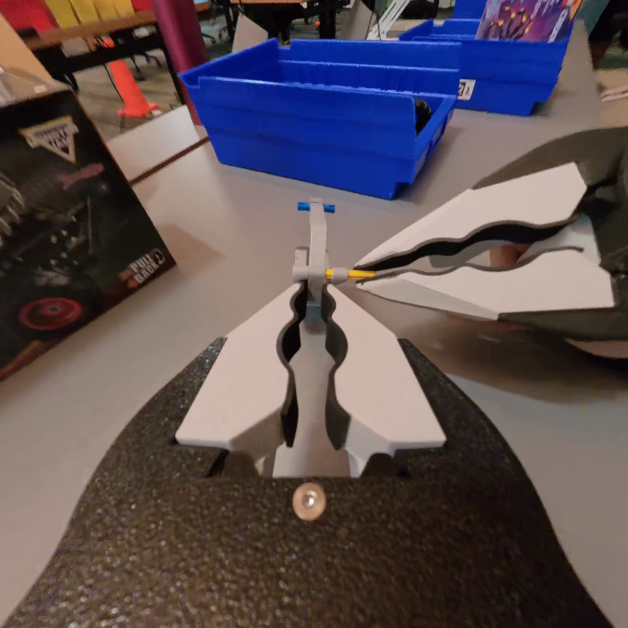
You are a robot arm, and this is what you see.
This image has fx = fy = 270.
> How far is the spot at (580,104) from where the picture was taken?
~20.9 inches.
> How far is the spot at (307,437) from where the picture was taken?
~6.6 inches.
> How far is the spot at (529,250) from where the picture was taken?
~5.8 inches.
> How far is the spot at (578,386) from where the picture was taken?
~7.1 inches.
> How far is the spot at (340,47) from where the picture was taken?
~15.5 inches.
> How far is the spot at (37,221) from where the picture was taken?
~6.8 inches.
